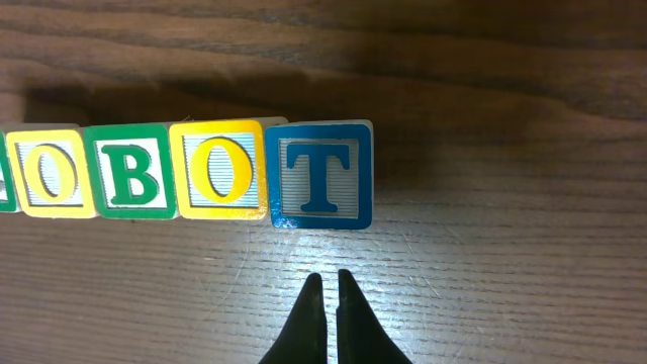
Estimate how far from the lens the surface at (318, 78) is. Somewhere near 117 mm.
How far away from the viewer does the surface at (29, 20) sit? That's 131 mm.
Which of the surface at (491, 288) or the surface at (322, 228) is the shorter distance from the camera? That would be the surface at (322, 228).
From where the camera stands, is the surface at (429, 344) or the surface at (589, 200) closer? The closer one is the surface at (589, 200).
